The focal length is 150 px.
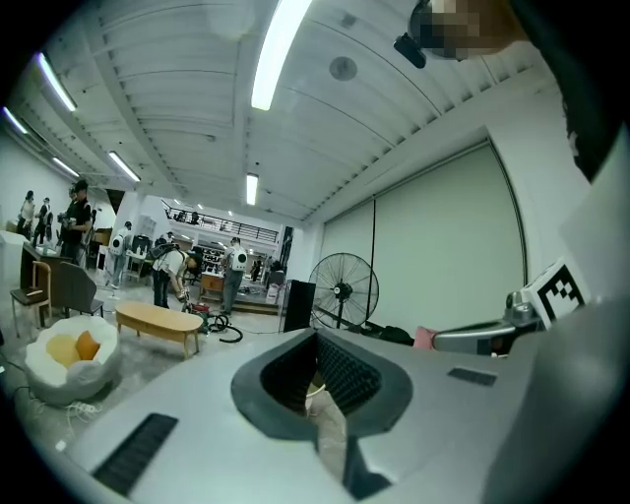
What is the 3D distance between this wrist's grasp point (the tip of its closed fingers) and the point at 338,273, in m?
1.447

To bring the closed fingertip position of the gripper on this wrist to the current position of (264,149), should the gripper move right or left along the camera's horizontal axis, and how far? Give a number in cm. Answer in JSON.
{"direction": "left", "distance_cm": 77.8}

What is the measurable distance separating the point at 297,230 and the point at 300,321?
3574mm

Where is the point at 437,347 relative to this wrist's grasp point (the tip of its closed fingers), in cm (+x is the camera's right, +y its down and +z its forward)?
(15.4, 7.1, 3.2)

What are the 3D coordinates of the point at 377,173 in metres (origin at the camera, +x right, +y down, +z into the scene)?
(0.893, -1.134, 1.869)

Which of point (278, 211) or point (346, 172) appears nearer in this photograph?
point (346, 172)

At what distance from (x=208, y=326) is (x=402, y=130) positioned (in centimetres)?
382.6

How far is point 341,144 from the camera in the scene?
67.84 inches

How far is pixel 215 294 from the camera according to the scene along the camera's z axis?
357.7cm

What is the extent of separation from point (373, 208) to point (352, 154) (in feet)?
2.944

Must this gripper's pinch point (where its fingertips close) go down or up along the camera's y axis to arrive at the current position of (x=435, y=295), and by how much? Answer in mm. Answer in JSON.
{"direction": "down", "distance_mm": 371}

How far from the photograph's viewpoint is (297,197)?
331.7 cm

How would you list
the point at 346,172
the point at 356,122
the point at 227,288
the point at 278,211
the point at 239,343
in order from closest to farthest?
1. the point at 356,122
2. the point at 239,343
3. the point at 346,172
4. the point at 227,288
5. the point at 278,211

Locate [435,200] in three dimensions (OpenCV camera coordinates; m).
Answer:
(1.348, -0.594, 1.335)

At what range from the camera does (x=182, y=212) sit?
4.886 metres

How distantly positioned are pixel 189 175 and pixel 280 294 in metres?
3.920

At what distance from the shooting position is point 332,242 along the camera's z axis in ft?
10.878

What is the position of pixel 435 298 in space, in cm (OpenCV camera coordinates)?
(120.5, 45.3, 120.7)

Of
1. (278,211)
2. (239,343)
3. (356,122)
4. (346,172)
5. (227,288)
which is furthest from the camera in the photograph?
(278,211)

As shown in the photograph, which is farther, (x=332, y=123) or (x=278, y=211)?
(x=278, y=211)

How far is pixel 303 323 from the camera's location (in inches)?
86.95

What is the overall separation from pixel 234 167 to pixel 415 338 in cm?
361.0

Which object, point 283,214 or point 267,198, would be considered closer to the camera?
point 267,198

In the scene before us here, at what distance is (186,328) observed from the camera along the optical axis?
41.58 inches

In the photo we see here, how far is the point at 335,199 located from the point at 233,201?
9.510 ft

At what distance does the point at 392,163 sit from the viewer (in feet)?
5.326

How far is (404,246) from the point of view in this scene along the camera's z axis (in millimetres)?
1669
